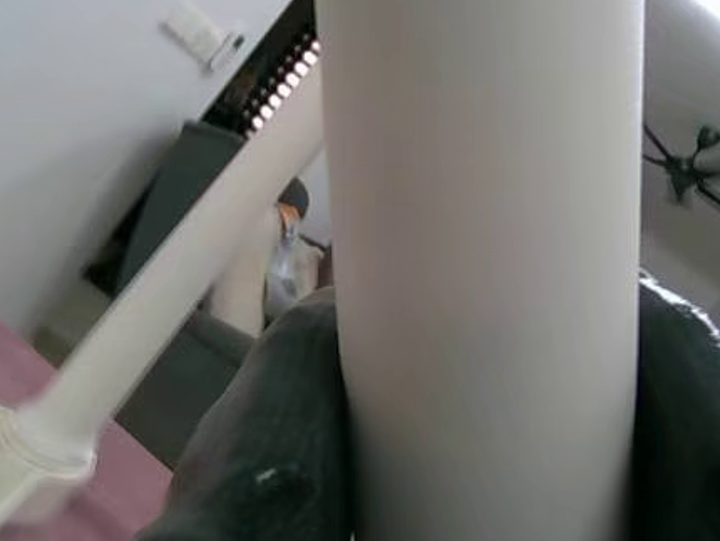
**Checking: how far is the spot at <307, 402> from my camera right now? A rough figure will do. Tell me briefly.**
The distance between the lens and the spot at <307, 402> is 68 mm.

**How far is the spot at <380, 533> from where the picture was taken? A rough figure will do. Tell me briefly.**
Relative to the camera, the spot at <380, 533> sits at a depth of 73 mm.

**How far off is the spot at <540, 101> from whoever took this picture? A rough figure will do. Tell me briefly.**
The spot at <540, 101> is at a depth of 59 mm.

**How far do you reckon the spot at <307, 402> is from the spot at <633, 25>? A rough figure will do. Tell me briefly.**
The distance from the spot at <307, 402> to the spot at <633, 25> is 49 mm.

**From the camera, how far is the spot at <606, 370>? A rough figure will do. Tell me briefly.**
The estimated depth of the spot at <606, 370> from the camera is 65 mm.

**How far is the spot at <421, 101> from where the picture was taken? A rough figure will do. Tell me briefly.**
The spot at <421, 101> is at a depth of 61 mm.

